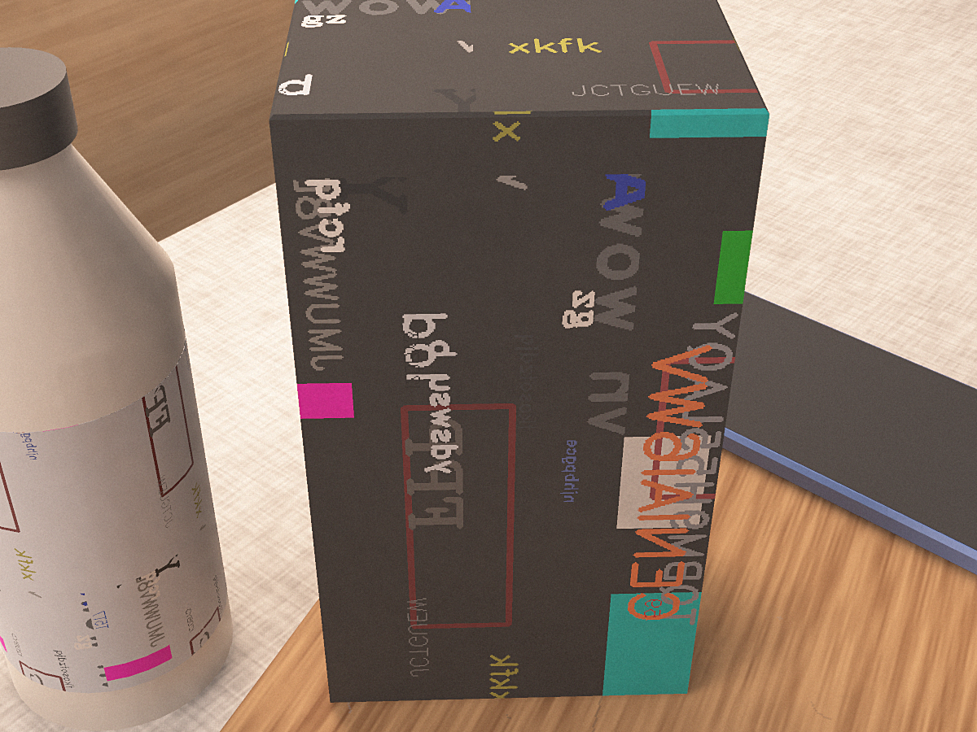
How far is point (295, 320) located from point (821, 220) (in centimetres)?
33.2

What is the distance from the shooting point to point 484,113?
0.803 feet

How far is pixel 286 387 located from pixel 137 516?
154mm

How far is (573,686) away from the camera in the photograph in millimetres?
341

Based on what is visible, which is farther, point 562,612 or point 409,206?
point 562,612

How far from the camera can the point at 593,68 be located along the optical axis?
10.25 inches

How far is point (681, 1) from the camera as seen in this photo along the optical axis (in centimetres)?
28.9

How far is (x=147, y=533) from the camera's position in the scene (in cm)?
30.9

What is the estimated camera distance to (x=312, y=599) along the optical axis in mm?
376

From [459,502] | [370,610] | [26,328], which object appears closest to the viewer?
[26,328]

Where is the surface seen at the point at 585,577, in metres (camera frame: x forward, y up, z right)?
(0.318, -0.051, 0.023)

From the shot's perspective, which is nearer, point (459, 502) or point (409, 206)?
point (409, 206)

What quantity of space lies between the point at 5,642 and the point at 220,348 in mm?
162

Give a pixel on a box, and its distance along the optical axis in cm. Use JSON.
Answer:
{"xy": [513, 332], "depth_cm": 27.4}

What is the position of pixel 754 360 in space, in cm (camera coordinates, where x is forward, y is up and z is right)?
(45.0, 0.2, 9.0)

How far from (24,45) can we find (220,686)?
304 mm

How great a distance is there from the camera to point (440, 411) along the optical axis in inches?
11.26

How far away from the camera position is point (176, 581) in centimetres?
32.3
